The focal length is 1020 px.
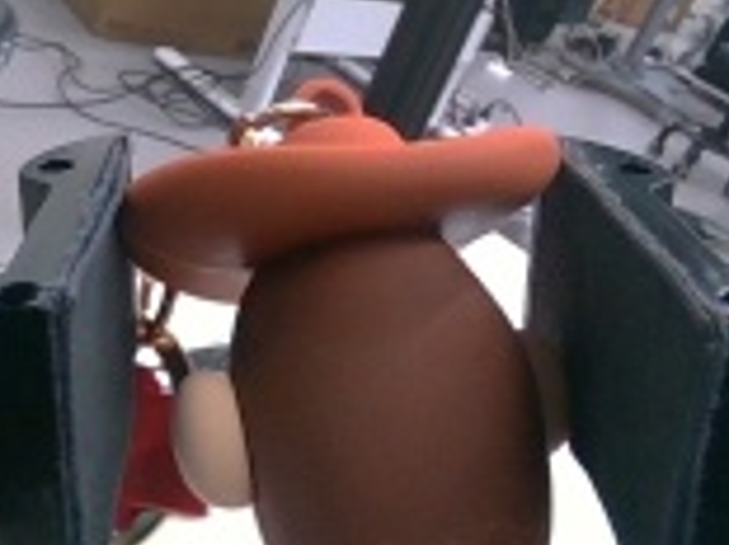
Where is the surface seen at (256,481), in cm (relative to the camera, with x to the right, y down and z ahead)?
(-1.1, 2.0, 9.9)

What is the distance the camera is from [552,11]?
465.9 cm

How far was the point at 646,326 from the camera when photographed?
0.288ft

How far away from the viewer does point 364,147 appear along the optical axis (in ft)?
0.33

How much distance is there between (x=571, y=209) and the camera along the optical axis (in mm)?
102

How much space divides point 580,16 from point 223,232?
16.073 ft

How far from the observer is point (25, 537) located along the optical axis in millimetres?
82

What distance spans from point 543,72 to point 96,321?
452.8 cm

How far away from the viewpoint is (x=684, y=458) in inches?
3.25

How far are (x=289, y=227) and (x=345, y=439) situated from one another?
0.067 ft

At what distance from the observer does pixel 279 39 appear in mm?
2492

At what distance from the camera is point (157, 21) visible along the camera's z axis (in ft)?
9.26

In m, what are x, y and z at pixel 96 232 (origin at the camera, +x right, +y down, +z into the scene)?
(-0.024, -0.004, 0.090)

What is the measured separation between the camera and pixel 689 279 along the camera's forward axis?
8.3 cm

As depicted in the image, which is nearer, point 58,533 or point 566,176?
point 58,533

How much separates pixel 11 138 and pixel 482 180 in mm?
2149

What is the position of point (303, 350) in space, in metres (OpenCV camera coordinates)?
(-0.006, 0.007, 0.096)
